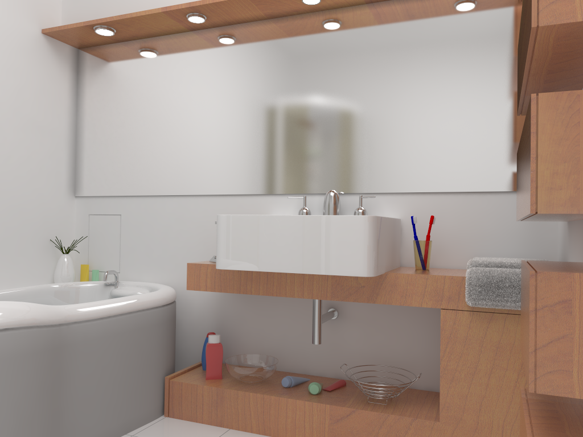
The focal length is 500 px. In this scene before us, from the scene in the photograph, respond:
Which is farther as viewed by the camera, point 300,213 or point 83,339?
point 300,213

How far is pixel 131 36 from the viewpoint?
2.81 meters

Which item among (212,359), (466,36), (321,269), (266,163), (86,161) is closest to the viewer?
(321,269)

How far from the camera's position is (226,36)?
2.64 meters

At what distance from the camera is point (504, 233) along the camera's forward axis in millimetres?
2117

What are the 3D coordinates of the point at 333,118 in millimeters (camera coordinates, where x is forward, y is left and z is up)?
(2406, -199, 476)

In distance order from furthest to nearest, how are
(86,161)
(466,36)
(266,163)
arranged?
(86,161) > (266,163) > (466,36)

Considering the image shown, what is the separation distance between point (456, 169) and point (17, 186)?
2.20 meters

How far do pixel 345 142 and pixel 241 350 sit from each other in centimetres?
117

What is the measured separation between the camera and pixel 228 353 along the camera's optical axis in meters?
2.60

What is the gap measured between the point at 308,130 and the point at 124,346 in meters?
1.29

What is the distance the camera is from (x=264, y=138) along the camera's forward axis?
2543mm

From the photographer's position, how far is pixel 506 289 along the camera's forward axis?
1749 millimetres

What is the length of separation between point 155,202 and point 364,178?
1186 mm

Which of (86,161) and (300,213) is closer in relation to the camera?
(300,213)

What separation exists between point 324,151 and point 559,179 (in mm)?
1483

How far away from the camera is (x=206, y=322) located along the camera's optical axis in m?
2.65

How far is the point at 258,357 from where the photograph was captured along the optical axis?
2.45 metres

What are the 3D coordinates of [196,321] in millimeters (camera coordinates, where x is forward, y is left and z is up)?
(2680, 506, -545)

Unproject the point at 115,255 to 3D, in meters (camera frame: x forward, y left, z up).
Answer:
(2.89, 1.01, -0.21)

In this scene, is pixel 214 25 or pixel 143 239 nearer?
pixel 214 25

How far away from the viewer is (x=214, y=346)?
234cm

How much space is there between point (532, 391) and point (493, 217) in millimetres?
1230
